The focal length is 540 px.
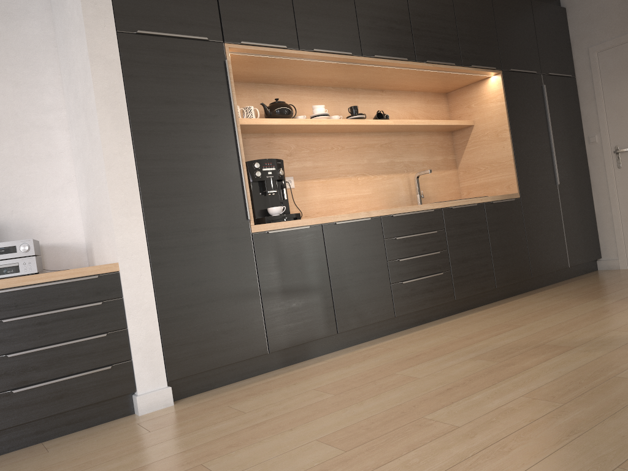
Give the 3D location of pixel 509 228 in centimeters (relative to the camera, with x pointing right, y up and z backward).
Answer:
(161, 6, -449)

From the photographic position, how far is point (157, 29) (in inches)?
113

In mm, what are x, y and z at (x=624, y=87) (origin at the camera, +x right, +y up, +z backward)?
(2841, 1355, -4975)

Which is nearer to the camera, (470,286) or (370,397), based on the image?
(370,397)

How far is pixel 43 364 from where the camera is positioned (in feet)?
7.96

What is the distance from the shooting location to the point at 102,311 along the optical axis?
2.59m

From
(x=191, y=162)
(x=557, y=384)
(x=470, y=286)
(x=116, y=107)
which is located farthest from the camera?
(x=470, y=286)

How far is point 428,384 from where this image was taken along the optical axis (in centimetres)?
247

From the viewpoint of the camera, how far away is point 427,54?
161 inches

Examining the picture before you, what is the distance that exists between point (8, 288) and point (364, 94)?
3069 millimetres

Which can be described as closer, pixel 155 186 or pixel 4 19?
pixel 155 186

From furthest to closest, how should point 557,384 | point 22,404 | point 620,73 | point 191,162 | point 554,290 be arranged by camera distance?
point 620,73, point 554,290, point 191,162, point 22,404, point 557,384

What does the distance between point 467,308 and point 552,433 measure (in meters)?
2.46

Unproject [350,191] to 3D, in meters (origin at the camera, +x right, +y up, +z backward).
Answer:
(0.29, 0.35, -4.31)

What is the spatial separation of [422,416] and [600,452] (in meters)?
0.65

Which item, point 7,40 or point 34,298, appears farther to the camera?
point 7,40

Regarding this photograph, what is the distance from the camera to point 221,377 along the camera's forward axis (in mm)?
2961

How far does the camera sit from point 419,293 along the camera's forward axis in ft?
12.5

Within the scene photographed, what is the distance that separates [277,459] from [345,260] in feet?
5.69

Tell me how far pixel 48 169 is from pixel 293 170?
165 cm

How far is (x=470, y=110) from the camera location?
4.89 meters

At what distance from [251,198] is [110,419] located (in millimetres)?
1422

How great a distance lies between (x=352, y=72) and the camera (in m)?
3.95
